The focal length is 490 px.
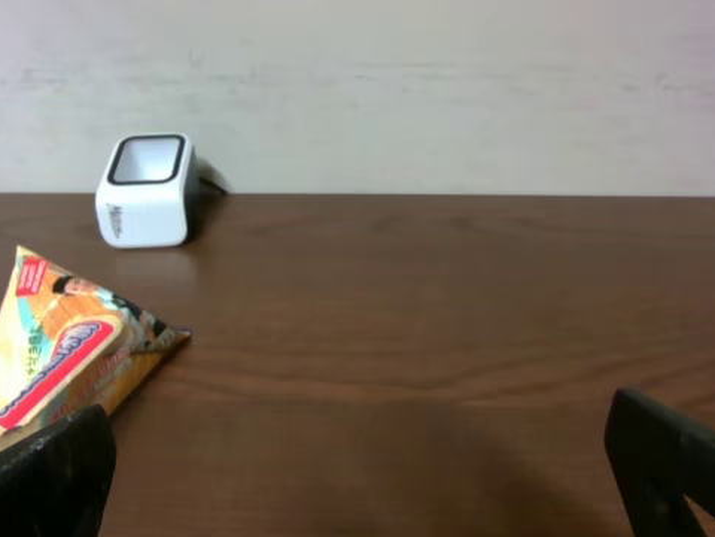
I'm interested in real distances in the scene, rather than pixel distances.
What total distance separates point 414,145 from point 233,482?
425mm

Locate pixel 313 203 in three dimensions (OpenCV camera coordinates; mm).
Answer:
(-53, -78, 583)

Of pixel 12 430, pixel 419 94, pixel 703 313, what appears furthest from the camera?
pixel 419 94

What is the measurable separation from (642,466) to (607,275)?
0.398 meters

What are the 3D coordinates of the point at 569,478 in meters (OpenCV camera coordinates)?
(0.117, 0.115, 0.266)

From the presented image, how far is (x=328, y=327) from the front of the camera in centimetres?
38.1

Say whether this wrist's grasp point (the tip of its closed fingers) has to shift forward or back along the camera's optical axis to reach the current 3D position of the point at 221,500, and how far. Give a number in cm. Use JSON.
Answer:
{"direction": "forward", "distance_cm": 16.4}

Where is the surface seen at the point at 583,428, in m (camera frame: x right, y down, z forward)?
(0.137, 0.097, 0.294)

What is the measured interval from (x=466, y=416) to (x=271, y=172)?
400 mm

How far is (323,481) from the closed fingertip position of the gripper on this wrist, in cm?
19.2

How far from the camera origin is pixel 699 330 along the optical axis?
0.372 m

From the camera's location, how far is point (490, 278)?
43.9cm

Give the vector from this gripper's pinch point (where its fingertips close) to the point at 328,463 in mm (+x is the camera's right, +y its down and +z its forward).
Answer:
(-15, 77, 183)

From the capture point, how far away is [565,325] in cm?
37.9

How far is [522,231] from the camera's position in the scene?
0.515m

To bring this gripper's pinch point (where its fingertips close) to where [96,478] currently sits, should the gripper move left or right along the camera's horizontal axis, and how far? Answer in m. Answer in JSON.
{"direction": "left", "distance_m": 0.045}

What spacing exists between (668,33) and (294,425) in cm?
53.4

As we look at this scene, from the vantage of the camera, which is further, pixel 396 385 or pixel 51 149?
pixel 51 149

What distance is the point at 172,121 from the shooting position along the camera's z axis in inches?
22.25

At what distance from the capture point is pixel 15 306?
303 mm

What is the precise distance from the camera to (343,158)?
0.582 m

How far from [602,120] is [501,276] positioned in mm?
251

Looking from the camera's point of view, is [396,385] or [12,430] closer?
[12,430]

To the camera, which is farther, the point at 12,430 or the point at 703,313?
the point at 703,313

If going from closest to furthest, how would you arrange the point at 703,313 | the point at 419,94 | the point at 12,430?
1. the point at 12,430
2. the point at 703,313
3. the point at 419,94

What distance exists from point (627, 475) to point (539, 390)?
24.8cm

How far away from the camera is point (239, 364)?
1.140 feet
